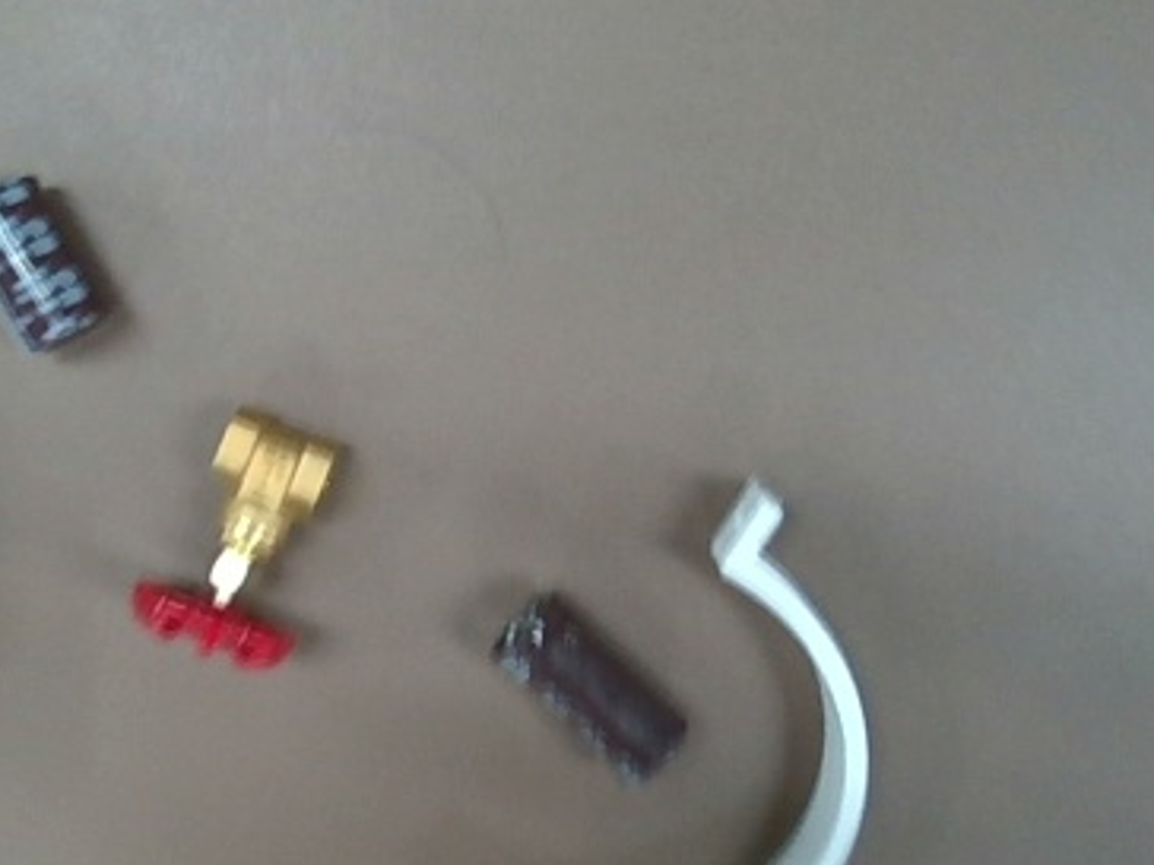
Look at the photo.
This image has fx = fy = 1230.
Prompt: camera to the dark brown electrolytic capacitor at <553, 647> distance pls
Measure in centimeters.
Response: Approx. 39.0 cm

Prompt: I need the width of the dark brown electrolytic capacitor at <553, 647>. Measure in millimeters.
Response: Approx. 28 mm

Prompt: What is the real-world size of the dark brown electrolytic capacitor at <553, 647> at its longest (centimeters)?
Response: Approx. 6.6 cm

